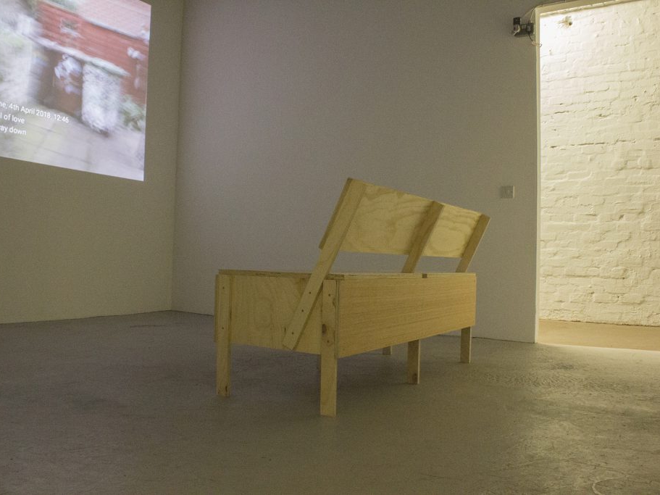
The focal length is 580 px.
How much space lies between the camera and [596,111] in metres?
5.77

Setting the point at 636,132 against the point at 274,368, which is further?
the point at 636,132

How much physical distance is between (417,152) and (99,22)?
3.07m

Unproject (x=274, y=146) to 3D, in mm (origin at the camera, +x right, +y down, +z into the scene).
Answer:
(-524, -944, 5392)

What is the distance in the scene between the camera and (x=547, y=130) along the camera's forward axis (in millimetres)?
5972

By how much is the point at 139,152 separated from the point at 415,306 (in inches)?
160

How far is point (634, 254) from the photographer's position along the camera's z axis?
5.58 m

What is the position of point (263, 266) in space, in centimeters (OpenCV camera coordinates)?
(-63, 18, 540)

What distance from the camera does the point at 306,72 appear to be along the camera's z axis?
5.26 m

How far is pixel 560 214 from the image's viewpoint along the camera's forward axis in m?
5.91

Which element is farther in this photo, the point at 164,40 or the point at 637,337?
the point at 164,40

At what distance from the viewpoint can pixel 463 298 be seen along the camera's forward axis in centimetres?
297

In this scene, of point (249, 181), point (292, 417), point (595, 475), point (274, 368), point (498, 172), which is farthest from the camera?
point (249, 181)

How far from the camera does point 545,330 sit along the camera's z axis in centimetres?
504

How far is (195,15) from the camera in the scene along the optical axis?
602cm

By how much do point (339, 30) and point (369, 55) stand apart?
1.35 ft

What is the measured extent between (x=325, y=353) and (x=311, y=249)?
3226 millimetres

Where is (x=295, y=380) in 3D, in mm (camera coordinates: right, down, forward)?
(-150, 587, 2534)

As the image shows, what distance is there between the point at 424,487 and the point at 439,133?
3.70 metres

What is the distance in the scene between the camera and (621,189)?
566 cm

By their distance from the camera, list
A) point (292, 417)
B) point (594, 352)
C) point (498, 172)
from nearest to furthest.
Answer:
1. point (292, 417)
2. point (594, 352)
3. point (498, 172)

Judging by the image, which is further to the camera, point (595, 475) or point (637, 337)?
point (637, 337)

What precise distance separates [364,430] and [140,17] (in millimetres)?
5123
